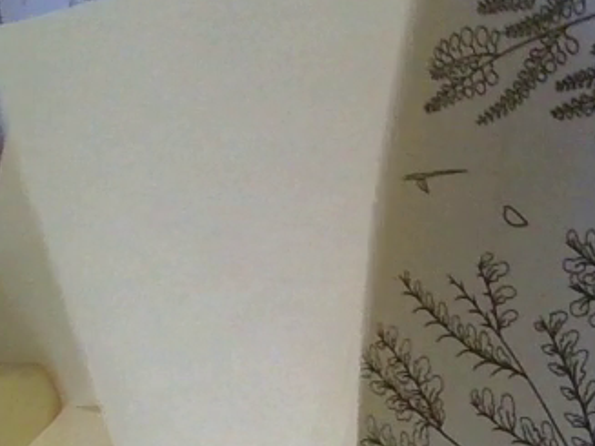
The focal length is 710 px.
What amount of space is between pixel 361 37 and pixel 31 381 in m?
0.126

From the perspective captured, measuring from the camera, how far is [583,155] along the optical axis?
8.8 centimetres

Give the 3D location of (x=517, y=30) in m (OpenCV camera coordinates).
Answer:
(0.029, -0.026, 0.095)

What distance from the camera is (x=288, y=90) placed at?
127mm

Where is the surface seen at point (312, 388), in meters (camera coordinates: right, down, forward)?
(0.003, 0.031, 0.132)

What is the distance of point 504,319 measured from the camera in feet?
0.330

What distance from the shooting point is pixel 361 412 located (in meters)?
0.128

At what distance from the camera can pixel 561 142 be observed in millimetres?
91

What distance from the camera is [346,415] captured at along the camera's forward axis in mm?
129

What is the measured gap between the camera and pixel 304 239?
129 mm

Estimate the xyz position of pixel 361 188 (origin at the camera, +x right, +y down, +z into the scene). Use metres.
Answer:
(0.011, -0.006, 0.119)

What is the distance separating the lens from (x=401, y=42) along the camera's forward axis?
110 mm

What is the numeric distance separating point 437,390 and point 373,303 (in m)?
0.019

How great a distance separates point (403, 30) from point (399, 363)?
0.176ft

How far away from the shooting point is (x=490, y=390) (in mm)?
104
